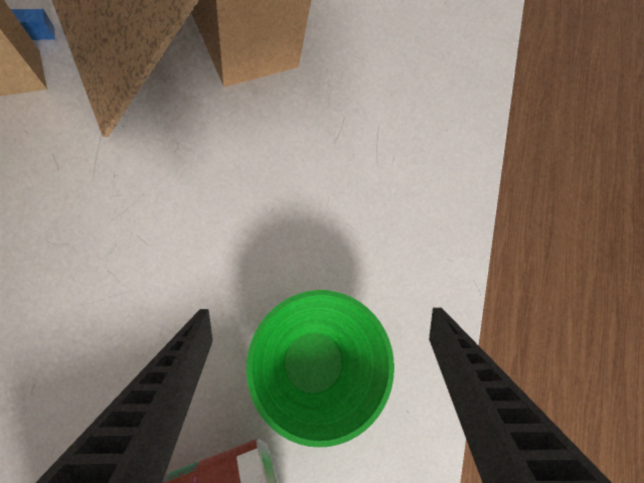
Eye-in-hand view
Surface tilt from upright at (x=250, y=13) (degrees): 0°
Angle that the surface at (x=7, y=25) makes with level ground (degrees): 90°
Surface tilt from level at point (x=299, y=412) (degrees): 56°
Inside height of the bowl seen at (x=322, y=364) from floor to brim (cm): 3.1cm
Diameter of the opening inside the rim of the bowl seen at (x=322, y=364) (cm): 7.6cm
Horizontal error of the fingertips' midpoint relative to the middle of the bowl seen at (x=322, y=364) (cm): 2.2cm
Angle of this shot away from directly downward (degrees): 18°
